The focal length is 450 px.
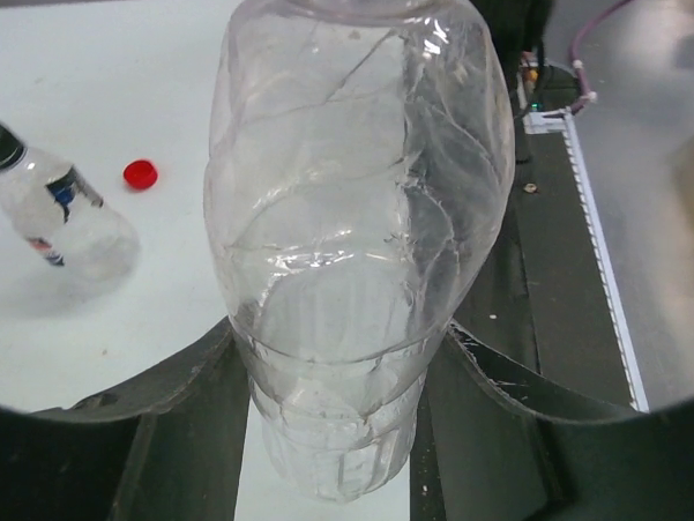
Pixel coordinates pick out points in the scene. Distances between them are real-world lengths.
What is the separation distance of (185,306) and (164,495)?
1.079ft

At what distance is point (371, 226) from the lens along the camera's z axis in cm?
13.0

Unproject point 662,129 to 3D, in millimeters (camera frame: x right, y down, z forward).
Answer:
(300, -124, 424)

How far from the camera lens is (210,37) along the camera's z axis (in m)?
0.574

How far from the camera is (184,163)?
1.526 feet

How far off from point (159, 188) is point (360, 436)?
0.418 m

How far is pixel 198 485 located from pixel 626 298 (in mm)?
355

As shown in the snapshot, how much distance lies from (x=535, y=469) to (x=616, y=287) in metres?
0.342

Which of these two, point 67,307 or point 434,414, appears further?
point 67,307

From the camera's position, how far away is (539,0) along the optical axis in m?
0.345

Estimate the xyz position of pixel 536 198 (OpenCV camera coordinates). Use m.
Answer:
(0.166, -0.055, 0.395)

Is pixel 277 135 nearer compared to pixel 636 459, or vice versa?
pixel 636 459

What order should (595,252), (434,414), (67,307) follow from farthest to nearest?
(67,307), (595,252), (434,414)

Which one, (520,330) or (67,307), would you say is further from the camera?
(67,307)

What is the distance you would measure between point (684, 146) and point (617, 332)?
0.689 feet

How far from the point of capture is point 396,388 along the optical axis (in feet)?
0.302

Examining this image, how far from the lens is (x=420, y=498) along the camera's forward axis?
0.295 m

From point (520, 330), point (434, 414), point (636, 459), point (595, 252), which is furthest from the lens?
point (595, 252)

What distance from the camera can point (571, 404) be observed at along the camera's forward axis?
72 millimetres

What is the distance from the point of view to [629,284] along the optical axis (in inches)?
13.75

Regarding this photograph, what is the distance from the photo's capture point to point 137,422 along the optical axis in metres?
0.061

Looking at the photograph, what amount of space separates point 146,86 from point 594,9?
0.537 meters

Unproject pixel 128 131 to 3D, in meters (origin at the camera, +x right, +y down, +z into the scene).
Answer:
(-0.243, -0.144, 0.499)
